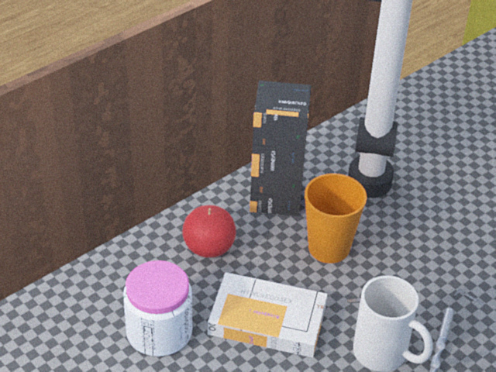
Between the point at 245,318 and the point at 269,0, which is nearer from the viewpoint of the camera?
the point at 245,318

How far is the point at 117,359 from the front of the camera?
144.4 centimetres

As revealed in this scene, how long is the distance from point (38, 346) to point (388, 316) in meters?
0.468

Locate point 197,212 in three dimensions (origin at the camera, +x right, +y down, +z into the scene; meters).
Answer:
(-0.072, 0.038, 1.546)

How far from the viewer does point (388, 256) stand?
1589 mm

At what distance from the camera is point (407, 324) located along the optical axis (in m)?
1.384

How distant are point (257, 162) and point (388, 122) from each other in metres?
0.198

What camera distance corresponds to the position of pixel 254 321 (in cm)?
146.0

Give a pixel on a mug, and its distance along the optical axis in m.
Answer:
(386, 334), 1.387 m

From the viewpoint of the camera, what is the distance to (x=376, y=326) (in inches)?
54.47

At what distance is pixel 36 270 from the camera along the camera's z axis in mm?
1951

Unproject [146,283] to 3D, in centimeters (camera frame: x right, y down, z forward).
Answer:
(-13.0, 12.5, 140.6)

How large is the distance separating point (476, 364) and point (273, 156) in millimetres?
399

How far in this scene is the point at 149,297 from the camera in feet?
4.556

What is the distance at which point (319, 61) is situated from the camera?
2165 millimetres

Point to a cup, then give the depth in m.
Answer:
(328, 229), 1.512 m

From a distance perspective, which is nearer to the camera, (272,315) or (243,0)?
(272,315)

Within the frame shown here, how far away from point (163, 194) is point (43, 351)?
66.6 cm

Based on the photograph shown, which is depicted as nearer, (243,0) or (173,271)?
(173,271)
